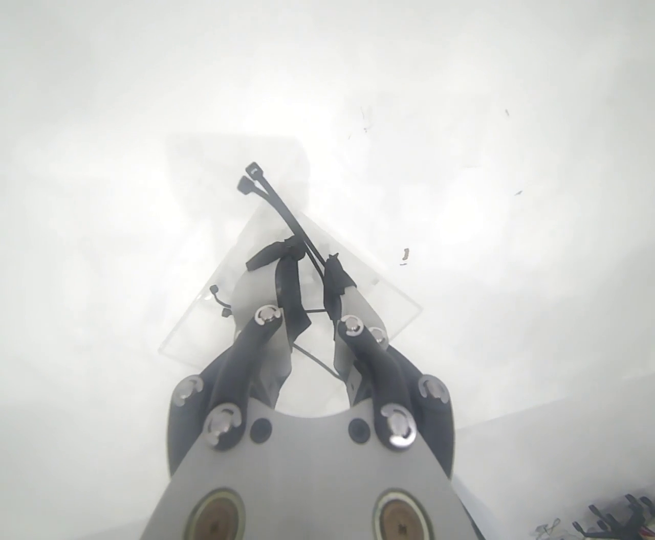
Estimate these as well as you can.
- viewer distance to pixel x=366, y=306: 104 millimeters
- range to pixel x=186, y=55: 101 millimeters
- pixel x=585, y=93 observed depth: 125 millimeters
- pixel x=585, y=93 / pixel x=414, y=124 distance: 97 millimeters
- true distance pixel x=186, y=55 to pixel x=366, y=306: 137 millimeters
